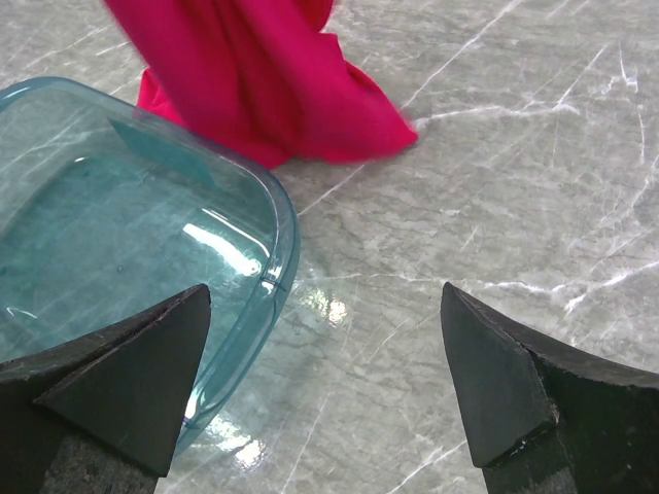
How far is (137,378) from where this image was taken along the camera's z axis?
96mm

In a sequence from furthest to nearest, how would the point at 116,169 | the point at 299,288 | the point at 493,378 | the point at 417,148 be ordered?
1. the point at 116,169
2. the point at 417,148
3. the point at 299,288
4. the point at 493,378

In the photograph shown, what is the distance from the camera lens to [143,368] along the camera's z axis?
99mm

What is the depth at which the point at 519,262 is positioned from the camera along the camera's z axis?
0.338m

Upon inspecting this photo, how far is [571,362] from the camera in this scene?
7.8cm

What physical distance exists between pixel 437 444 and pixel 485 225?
0.182 m

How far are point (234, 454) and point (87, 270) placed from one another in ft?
0.761

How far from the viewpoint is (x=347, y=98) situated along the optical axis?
0.347 meters

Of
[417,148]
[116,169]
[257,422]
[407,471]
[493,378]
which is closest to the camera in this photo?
[493,378]

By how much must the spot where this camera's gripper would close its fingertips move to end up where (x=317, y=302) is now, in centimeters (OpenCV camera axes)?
(-1.2, 3.1, 20.0)

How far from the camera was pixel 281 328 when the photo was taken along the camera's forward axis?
345 millimetres

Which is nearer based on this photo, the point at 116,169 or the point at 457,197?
the point at 457,197

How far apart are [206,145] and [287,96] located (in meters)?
0.080

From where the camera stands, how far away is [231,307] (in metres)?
0.359

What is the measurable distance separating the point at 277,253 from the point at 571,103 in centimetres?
32.5

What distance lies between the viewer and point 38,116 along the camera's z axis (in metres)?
0.489

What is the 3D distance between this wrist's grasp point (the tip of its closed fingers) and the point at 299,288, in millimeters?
210

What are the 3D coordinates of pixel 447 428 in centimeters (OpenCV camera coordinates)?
(8.1, 13.6, 29.8)

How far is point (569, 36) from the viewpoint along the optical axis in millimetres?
422

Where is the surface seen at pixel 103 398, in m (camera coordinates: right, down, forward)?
(-0.048, 0.032, 0.083)

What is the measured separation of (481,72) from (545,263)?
0.705 feet

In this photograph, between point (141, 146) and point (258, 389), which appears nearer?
point (258, 389)

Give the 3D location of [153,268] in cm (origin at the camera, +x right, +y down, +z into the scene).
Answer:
(-17.5, 2.2, 38.5)

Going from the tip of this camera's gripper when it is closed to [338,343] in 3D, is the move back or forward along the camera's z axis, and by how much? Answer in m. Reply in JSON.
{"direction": "forward", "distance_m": 0.184}

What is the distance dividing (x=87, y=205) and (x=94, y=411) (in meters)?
0.416

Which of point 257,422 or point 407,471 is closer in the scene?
point 407,471

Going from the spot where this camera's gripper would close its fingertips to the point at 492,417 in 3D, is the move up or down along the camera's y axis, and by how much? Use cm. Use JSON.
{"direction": "down", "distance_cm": 2.4}
